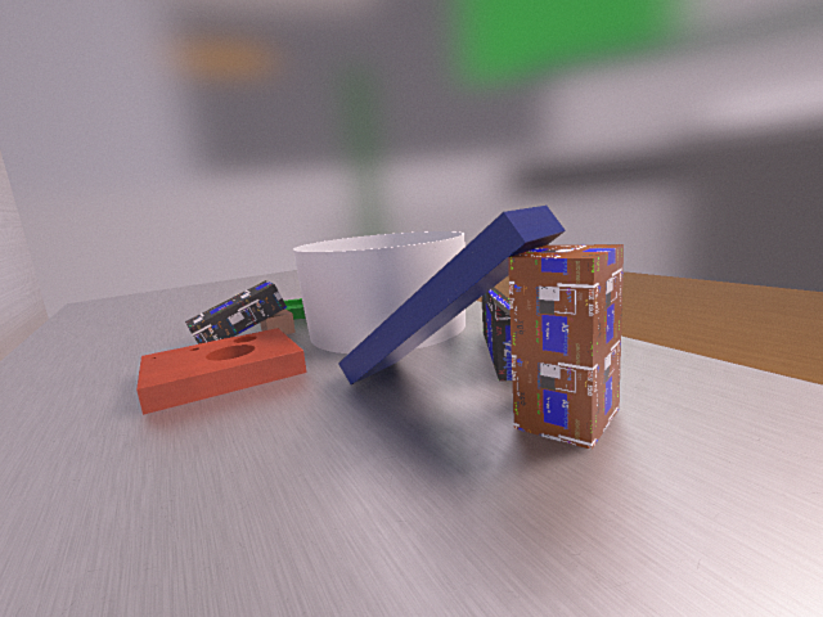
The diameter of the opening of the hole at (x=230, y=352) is 49 mm.
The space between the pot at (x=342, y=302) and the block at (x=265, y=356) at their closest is 33 mm.
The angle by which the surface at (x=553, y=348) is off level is 90 deg.
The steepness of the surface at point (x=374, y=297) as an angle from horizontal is 88 deg.
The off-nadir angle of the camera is 76 deg.
